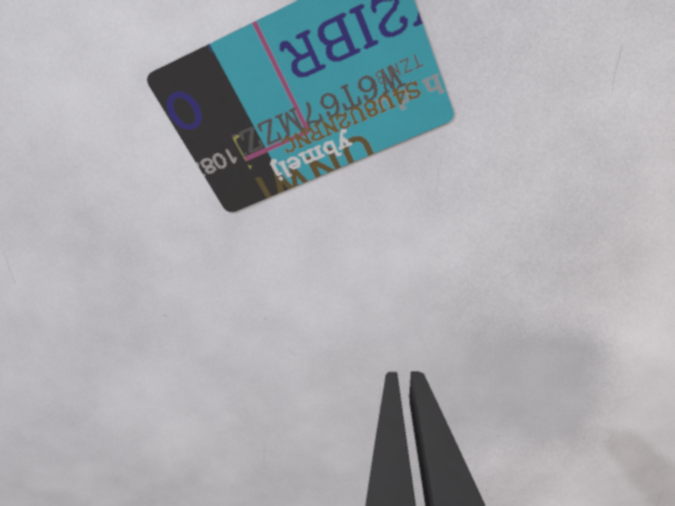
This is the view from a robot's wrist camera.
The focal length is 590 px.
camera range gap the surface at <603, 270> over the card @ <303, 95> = 1.4 inches.
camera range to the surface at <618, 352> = 9.7 inches.
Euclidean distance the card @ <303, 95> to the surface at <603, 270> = 5.2 inches.
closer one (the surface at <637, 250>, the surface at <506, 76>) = The surface at <506, 76>.
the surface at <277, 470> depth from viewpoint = 11.2 inches.
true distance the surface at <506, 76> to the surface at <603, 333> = 4.6 inches.
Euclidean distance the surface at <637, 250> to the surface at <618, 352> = 2.0 inches.
